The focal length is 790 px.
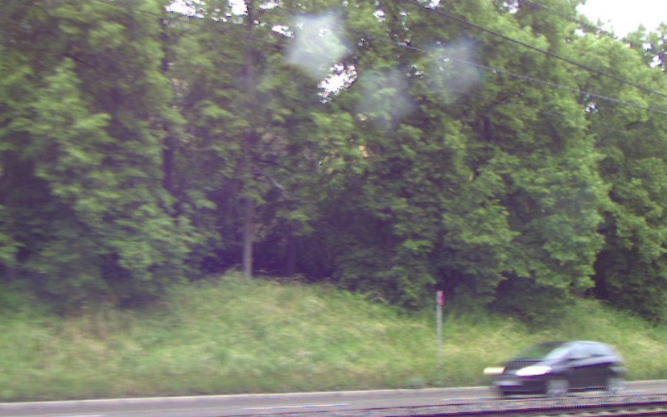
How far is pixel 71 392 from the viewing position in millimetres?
17870

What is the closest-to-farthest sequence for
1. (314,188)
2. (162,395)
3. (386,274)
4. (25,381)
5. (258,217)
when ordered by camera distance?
1. (25,381)
2. (162,395)
3. (386,274)
4. (258,217)
5. (314,188)

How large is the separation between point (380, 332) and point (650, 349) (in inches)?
525

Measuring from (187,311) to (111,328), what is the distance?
3.34 m

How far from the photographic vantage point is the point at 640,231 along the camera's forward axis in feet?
133

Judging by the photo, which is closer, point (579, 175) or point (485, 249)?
point (485, 249)

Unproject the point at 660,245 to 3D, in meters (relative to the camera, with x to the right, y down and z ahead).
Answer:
(14.87, 1.84, 40.12)

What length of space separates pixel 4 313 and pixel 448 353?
15.0 m

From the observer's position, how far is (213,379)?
67.6 ft

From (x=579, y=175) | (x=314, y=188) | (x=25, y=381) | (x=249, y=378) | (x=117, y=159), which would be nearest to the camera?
(x=25, y=381)

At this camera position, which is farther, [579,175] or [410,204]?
[579,175]

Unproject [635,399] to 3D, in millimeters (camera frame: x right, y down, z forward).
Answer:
(6389, 4013, 18043)

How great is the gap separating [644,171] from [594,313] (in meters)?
7.55

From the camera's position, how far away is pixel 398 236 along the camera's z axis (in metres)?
31.7

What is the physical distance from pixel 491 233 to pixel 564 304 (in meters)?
7.95

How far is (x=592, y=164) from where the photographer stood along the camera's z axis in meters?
41.6

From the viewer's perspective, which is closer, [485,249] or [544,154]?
[485,249]

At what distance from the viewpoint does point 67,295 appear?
70.7 ft

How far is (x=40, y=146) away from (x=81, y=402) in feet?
24.2

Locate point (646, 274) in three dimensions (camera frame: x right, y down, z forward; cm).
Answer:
(1471, 324, 4102)

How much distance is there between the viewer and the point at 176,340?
22.2 m

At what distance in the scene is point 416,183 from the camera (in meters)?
31.7

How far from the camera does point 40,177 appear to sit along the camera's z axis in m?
23.0
